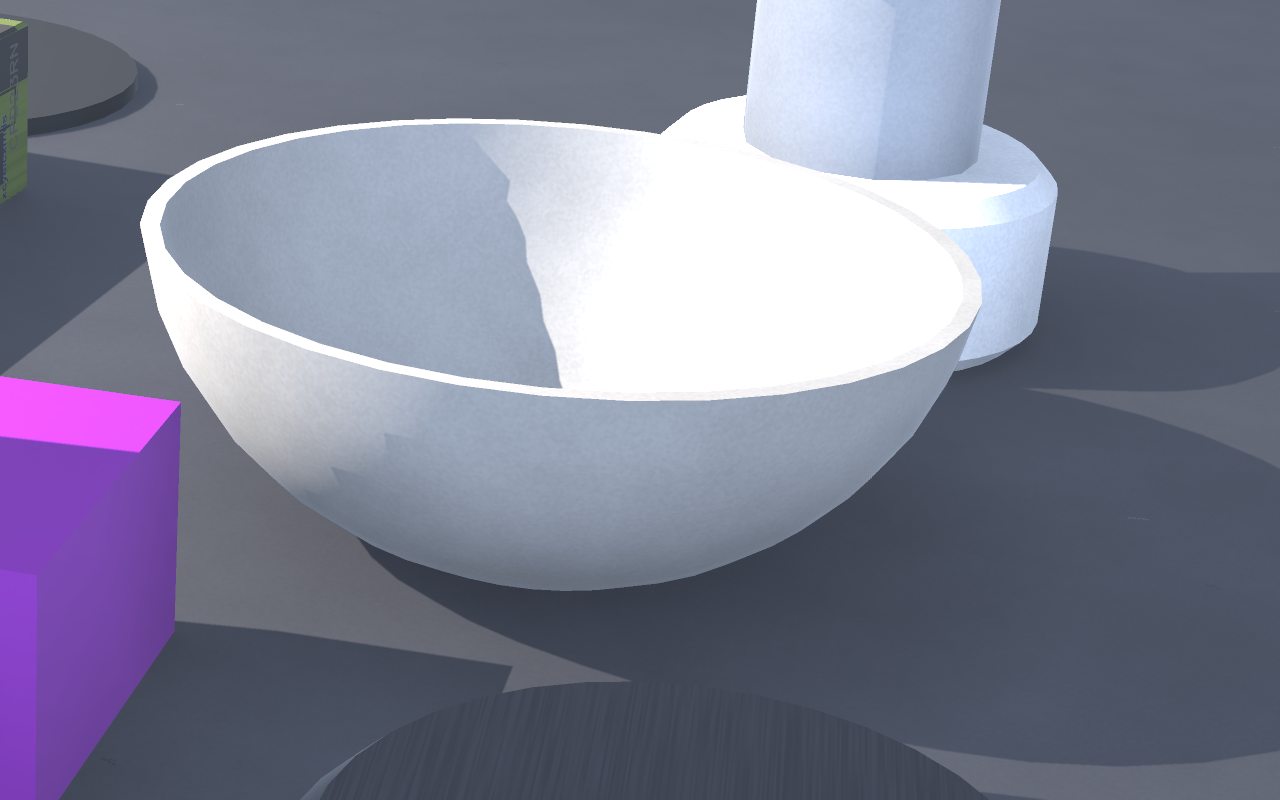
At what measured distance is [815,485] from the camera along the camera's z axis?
381mm

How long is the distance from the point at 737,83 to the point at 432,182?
0.236 metres

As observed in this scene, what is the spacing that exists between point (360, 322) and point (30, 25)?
24.7cm

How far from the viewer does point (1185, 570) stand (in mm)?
434

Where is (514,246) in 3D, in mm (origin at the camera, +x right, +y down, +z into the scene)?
(-22, -27, 472)

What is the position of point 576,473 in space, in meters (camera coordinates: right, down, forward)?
(-0.009, 0.010, 0.362)

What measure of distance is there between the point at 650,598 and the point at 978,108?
0.493 feet

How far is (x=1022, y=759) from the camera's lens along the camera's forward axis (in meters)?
0.370

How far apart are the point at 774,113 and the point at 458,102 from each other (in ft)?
0.531

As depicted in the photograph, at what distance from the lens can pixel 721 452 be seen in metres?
0.364

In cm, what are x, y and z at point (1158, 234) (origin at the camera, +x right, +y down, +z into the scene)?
(11.8, -3.8, 60.3)

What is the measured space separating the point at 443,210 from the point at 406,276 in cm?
1.4

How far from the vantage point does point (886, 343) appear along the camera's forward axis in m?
0.437

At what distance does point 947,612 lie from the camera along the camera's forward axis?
41.1 cm

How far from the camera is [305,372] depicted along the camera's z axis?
1.193ft

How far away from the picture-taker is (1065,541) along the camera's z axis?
1.444 feet

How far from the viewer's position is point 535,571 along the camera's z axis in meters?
0.384

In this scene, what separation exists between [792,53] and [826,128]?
1.6 centimetres

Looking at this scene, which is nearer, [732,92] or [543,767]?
[543,767]

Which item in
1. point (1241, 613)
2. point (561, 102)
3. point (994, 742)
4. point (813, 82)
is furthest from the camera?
point (561, 102)

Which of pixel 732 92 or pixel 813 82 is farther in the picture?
pixel 732 92

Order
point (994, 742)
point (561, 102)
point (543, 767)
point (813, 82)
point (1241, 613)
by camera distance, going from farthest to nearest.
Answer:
1. point (561, 102)
2. point (813, 82)
3. point (1241, 613)
4. point (994, 742)
5. point (543, 767)
